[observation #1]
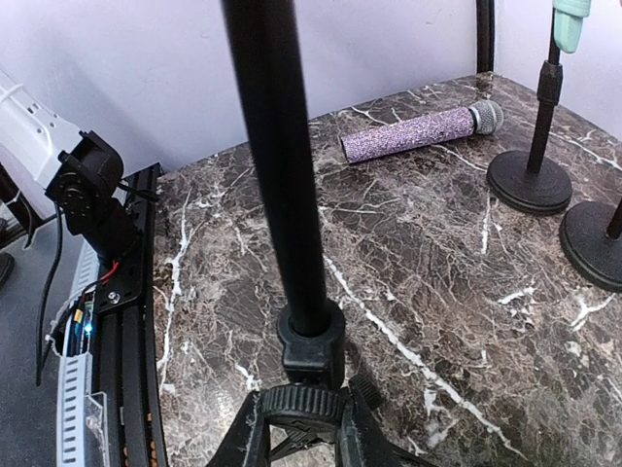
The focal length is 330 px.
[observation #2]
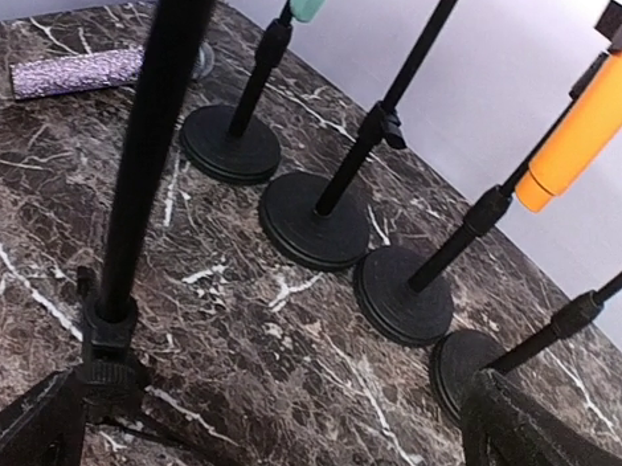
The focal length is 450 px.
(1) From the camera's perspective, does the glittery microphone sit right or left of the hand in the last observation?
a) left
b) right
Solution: a)
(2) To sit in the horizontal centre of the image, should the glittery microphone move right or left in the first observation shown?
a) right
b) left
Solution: b)
